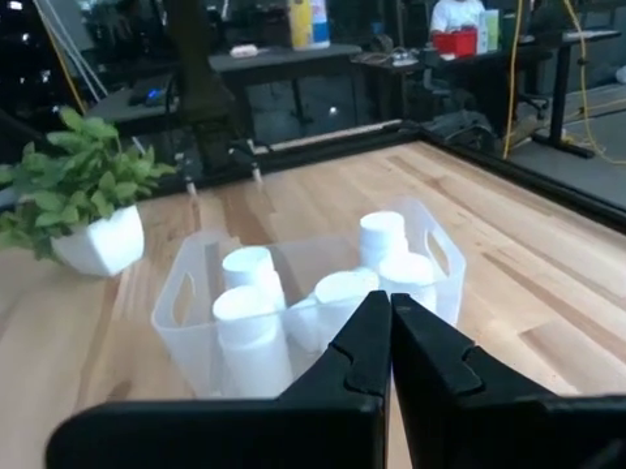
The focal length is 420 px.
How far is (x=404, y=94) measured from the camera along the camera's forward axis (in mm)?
2581

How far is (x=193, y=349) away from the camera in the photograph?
24.6cm

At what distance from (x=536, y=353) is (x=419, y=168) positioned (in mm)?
413

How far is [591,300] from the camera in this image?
322mm

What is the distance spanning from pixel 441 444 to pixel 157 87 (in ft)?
4.991

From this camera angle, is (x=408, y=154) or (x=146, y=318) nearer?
(x=146, y=318)

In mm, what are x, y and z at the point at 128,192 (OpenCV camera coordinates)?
(-186, -43, 448)

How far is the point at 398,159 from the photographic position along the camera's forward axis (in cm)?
70.7

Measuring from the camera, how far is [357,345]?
0.074 meters

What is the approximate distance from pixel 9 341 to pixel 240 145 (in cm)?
44.2

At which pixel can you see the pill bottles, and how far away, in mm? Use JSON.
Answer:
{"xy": [247, 321], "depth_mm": 245}

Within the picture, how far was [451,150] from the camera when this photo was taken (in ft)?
2.283

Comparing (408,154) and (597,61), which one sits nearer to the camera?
(408,154)

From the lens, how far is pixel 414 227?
1.148 ft

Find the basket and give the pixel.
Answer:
(185,313)

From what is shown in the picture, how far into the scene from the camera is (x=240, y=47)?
1.322 m

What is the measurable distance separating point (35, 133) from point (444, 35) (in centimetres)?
233.0

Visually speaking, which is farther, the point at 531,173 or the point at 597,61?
the point at 597,61

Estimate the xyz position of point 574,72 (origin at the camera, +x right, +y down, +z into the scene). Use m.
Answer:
(2.164, -1.347, 3.284)
